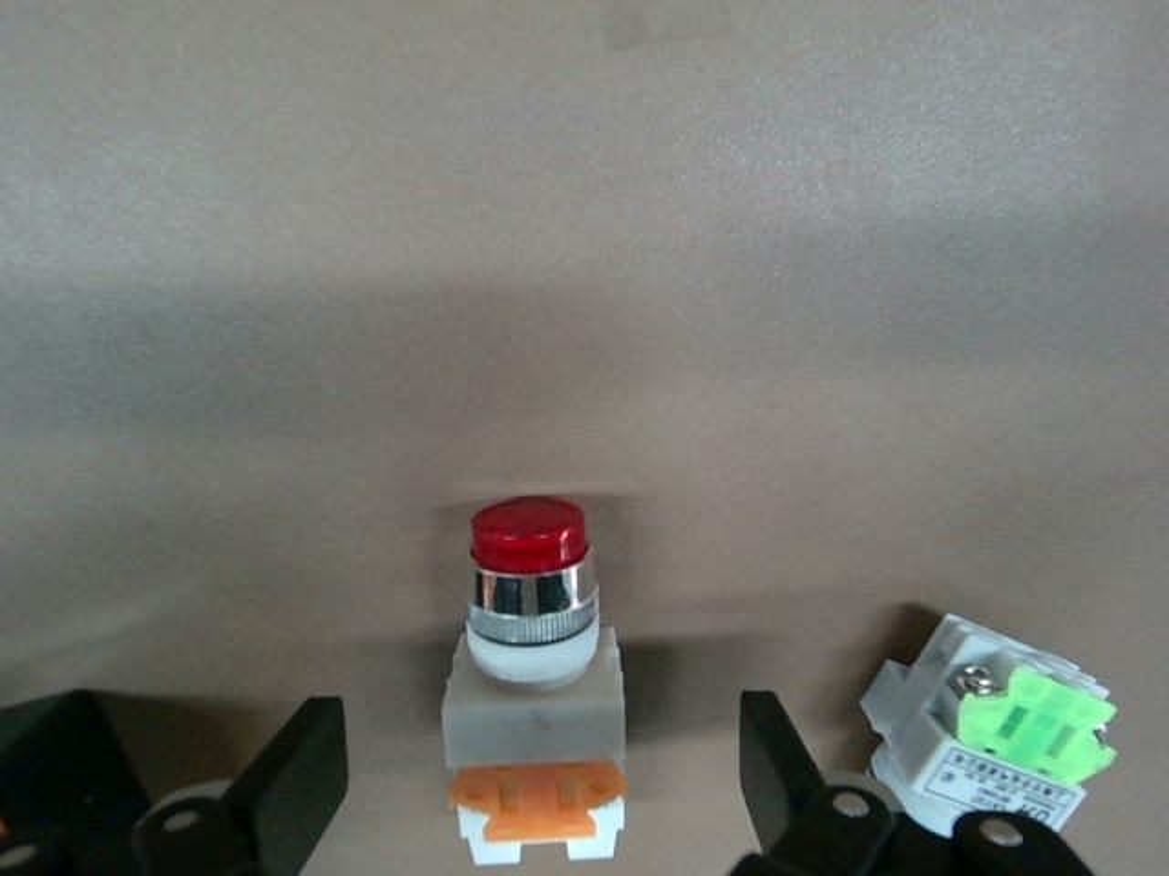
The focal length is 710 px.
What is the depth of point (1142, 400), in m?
0.158
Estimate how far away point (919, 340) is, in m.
0.152
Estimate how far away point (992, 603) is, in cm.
17.0
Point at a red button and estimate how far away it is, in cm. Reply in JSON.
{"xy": [530, 533], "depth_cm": 13.6}
